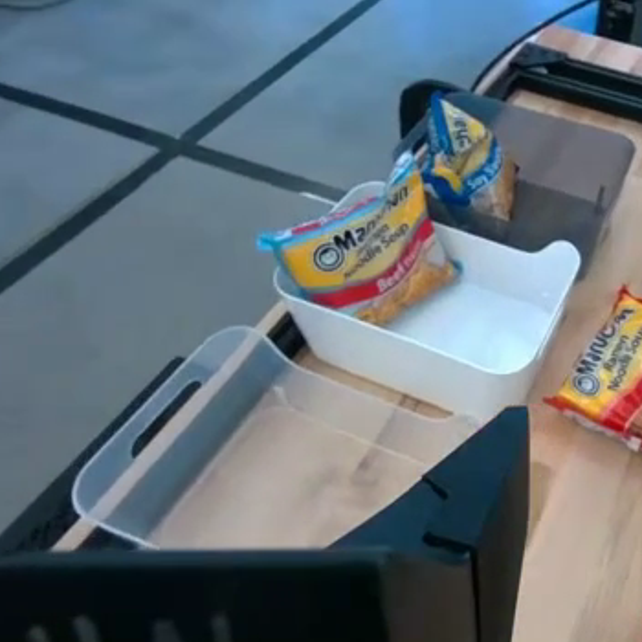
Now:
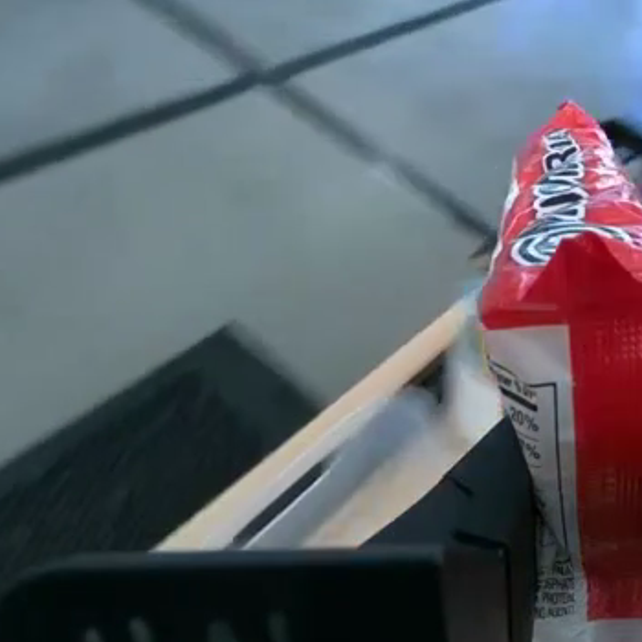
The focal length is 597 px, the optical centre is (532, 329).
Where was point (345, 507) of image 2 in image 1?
[238, 426]
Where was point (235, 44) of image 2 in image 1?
[146, 128]
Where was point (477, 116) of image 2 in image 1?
[383, 119]
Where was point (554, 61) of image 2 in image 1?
[443, 44]
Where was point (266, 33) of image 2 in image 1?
[167, 106]
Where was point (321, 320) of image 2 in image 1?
hidden
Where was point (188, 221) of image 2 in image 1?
[146, 296]
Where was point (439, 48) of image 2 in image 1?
[330, 67]
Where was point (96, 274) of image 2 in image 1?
[80, 366]
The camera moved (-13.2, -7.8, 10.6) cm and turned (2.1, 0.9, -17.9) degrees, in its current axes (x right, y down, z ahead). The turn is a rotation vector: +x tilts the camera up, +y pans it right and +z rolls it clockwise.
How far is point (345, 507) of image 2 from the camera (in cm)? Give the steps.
In image 1: (238, 426)
Lens distortion: small
Corrected for the turn = (238, 426) rotated by (-2.1, -0.9, 17.9) degrees = (206, 351)
Parallax in y = 351 - 507 = -156 px
Pixels from centre = 351 - 329 = 22 px
Depth = (focal length * move down - pixels from centre * move ahead) / parallax = (597 * (-7.8) - 22 * 10.6) / (-156) = (-4656.6 - 233.2) / (-156) = -4889.8 / (-156) = 31.3 cm
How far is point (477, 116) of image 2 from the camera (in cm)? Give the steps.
In image 1: (383, 119)
Lens distortion: small
Corrected for the turn = (383, 119) rotated by (-2.1, -0.9, 17.9) degrees = (443, 106)
Parallax in x = 443 - 477 = -34 px
Pixels from centre = 443 - 532 = -89 px
Depth = (focal length * move right - pixels from centre * move ahead) / parallax = (597 * (-13.2) - (-89) * 10.6) / (-34) = (-7880.4 - (-943.4)) / (-34) = -6937 / (-34) = 204.0 cm
